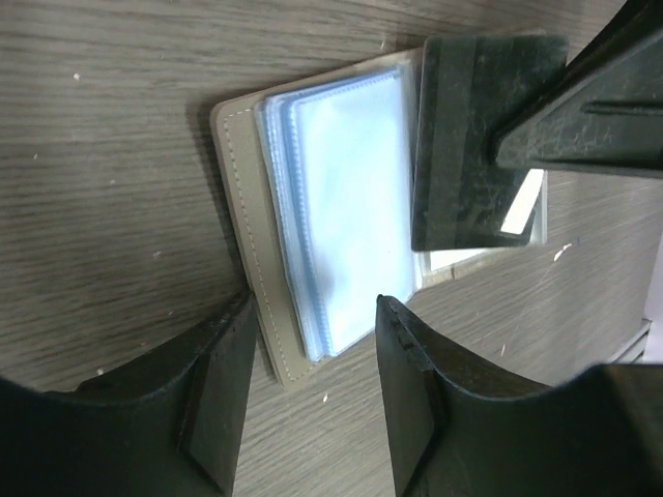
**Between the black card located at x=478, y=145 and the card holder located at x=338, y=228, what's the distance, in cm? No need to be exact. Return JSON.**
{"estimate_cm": 7}

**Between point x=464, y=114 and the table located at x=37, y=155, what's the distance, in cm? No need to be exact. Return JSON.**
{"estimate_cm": 14}

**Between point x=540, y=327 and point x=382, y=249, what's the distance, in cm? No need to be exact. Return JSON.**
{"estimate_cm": 21}

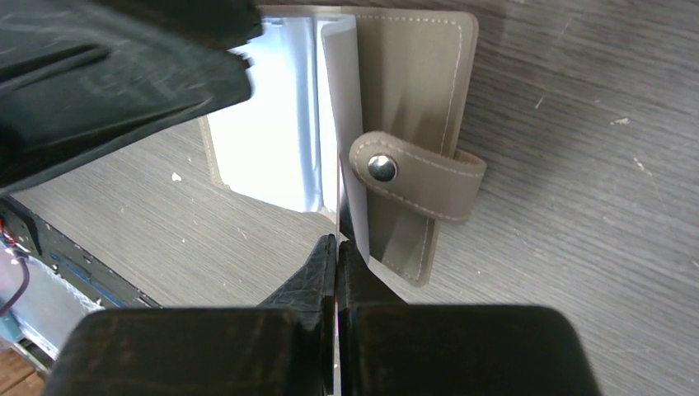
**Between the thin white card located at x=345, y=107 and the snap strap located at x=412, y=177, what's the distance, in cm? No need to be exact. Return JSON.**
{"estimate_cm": 4}

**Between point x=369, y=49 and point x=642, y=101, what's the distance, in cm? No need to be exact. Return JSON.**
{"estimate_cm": 9}

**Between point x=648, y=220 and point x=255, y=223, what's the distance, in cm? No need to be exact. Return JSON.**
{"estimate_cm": 20}

